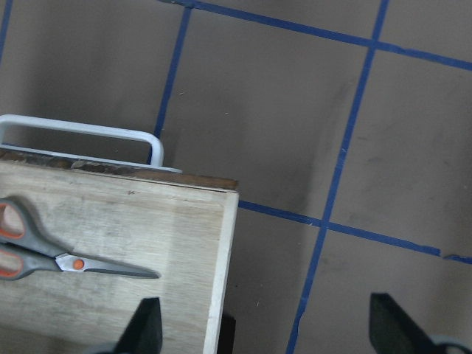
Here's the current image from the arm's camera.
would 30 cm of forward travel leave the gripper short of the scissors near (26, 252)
No

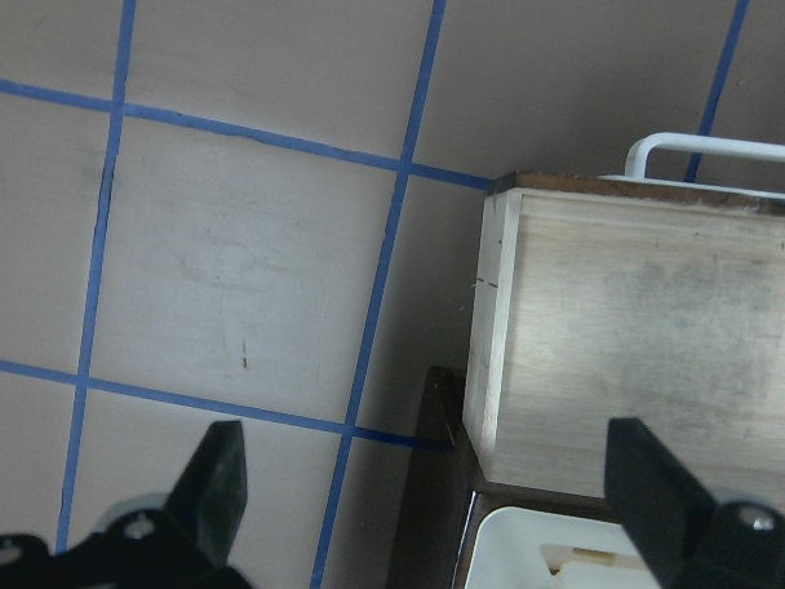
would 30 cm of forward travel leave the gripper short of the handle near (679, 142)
No

